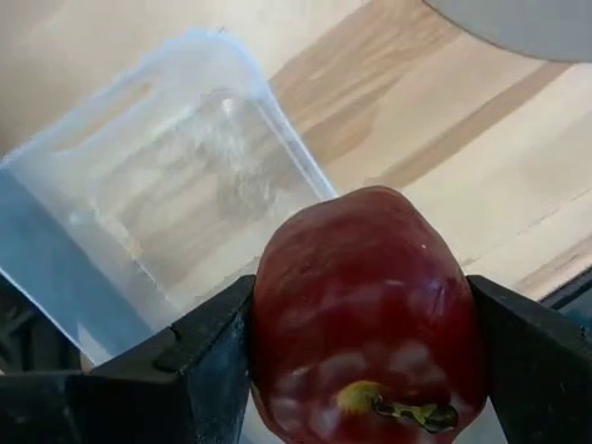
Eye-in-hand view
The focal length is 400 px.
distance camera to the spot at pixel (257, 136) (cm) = 25.2
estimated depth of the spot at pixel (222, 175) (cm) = 25.7
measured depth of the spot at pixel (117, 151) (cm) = 25.2
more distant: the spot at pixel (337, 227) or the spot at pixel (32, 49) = spot at pixel (32, 49)
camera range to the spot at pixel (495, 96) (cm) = 25.1
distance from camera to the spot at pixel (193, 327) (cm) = 7.5
